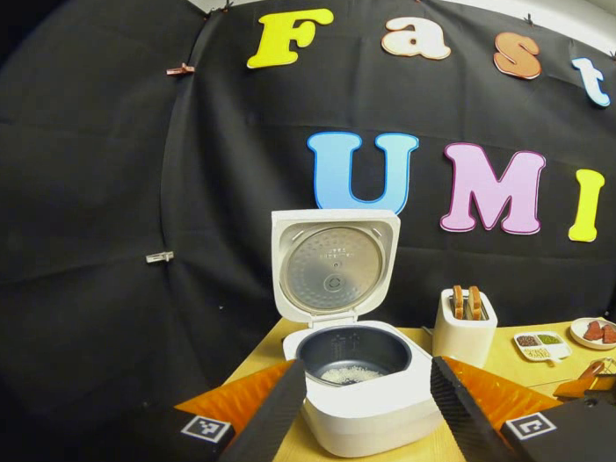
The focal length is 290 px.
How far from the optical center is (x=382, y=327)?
1.778 feet

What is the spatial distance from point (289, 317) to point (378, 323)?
0.616ft

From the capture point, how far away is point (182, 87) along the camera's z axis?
840 mm

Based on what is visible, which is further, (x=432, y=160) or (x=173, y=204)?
(x=173, y=204)

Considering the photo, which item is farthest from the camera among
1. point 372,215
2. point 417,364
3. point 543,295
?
point 543,295

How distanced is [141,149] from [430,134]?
2.959 ft

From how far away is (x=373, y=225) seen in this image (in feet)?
1.617

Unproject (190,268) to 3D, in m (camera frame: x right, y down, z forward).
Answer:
(-0.422, 0.144, 0.930)

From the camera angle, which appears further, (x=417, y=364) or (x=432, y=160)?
(x=432, y=160)

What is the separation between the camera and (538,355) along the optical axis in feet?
1.571

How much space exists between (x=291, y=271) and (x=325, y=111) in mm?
565

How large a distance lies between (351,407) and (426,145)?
2.504 ft

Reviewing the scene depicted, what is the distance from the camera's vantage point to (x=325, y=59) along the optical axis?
2.438 feet

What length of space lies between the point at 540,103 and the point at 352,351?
1.040 m

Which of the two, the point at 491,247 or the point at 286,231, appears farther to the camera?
the point at 491,247

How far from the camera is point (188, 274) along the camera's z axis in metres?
0.930

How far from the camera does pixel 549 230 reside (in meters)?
0.679

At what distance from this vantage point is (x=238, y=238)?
2.991 ft

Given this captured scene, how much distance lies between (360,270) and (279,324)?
44.6cm

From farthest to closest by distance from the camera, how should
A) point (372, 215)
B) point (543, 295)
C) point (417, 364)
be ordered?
point (543, 295) > point (372, 215) > point (417, 364)

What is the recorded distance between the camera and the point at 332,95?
763mm

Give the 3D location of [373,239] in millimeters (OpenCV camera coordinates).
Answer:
(119, 17, 507)

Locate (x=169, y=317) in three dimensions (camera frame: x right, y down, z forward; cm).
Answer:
(-51.1, 33.8, 88.0)
